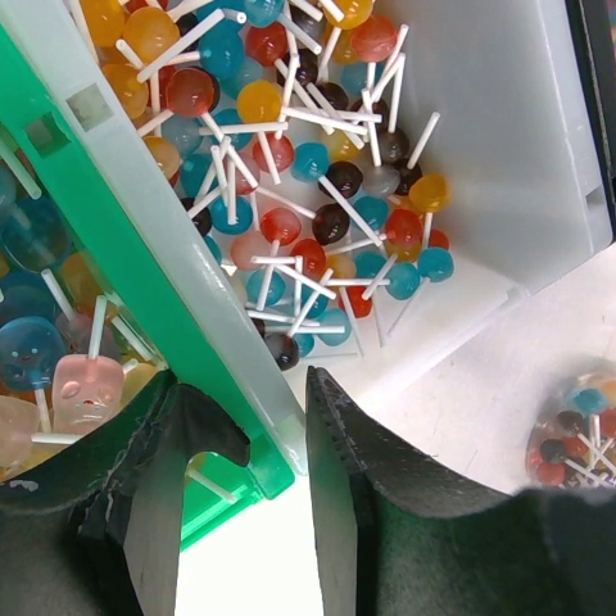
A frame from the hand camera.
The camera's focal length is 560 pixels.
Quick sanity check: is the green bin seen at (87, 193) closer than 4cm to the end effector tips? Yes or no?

No

